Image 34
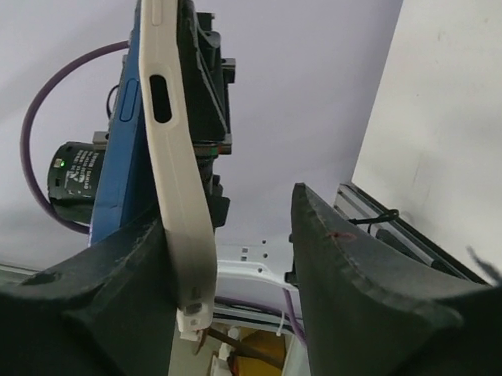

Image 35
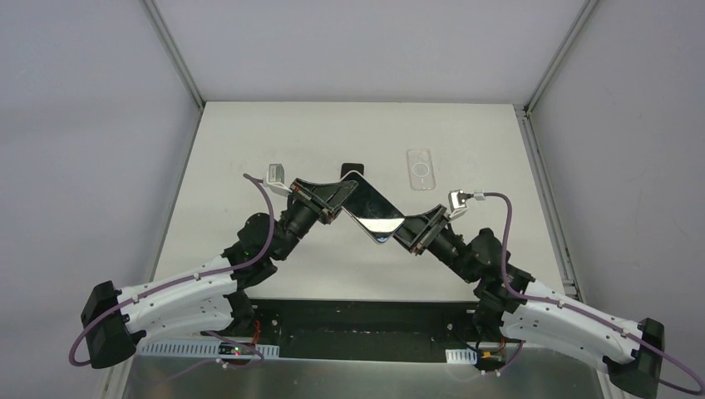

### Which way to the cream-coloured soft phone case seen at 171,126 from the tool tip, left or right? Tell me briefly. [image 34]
left

